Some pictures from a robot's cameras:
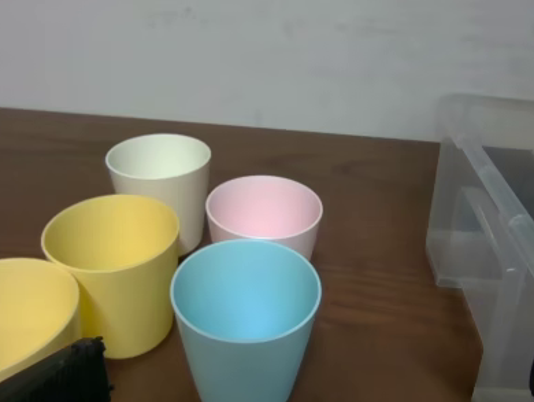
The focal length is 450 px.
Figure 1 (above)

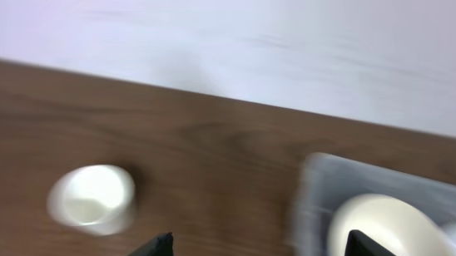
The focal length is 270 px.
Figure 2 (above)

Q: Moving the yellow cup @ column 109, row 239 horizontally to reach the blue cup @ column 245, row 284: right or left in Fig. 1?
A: Right.
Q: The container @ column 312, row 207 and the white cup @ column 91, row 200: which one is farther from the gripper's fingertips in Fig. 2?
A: The white cup.
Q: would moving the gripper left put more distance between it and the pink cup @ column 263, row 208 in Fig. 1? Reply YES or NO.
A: NO.
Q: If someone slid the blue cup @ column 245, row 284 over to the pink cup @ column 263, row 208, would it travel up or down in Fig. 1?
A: Up.
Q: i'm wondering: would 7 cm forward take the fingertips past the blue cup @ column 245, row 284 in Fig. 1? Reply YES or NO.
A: NO.
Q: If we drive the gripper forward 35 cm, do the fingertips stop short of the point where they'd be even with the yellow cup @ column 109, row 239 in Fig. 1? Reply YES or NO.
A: NO.
